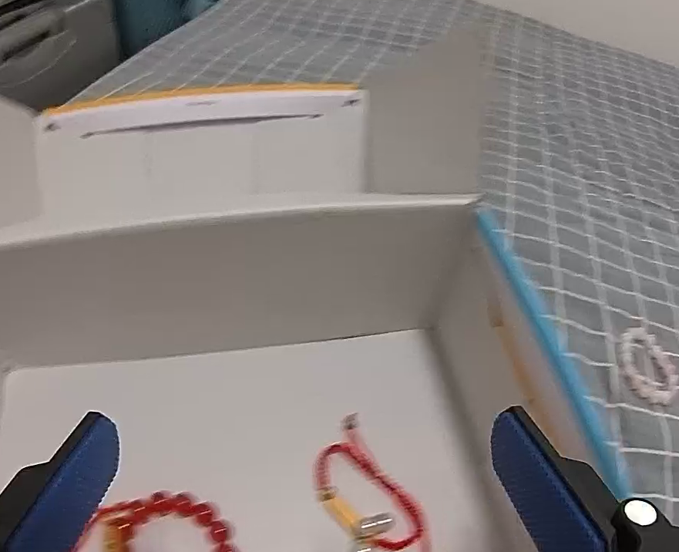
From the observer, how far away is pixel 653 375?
34.6 cm

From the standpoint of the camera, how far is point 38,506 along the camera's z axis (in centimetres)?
6.6

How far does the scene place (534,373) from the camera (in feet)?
0.73

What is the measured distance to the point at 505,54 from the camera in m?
0.84

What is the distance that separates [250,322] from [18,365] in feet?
0.59

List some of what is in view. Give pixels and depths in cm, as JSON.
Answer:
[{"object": "open white cardboard box", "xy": [230, 277], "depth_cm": 27.2}]

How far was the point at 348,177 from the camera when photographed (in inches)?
18.98

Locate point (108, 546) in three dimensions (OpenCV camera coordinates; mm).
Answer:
(-127, 152, 211)

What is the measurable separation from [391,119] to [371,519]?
33.0cm

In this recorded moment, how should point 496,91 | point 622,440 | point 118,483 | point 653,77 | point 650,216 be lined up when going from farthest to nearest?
1. point 653,77
2. point 496,91
3. point 650,216
4. point 622,440
5. point 118,483

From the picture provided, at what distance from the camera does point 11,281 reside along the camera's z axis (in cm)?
22.9

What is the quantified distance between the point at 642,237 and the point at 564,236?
0.13m

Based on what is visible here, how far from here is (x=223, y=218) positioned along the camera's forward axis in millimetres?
241

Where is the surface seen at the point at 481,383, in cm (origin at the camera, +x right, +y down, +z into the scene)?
(8.9, 6.6, 28.1)

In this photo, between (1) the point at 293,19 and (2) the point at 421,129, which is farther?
(1) the point at 293,19

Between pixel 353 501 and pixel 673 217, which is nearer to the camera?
pixel 353 501

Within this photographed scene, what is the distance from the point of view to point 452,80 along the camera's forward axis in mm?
298

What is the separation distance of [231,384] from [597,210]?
47.8 centimetres
